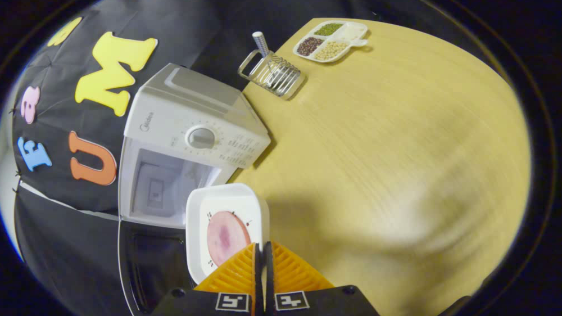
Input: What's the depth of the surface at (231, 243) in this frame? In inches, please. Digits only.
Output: 6.5
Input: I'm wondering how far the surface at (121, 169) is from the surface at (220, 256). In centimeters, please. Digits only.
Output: 26.6
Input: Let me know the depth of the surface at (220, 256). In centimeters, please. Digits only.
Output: 17.0
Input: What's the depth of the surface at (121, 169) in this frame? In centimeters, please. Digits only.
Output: 24.1
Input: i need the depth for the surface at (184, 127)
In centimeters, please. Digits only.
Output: 22.8
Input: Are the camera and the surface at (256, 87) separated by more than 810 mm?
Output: No
